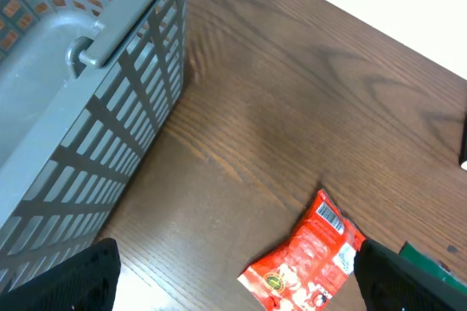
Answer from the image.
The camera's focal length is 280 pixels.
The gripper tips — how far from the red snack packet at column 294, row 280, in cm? About 29.7 cm from the red snack packet.
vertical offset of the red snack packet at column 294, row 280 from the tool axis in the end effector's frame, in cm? It's 22.6 cm down.
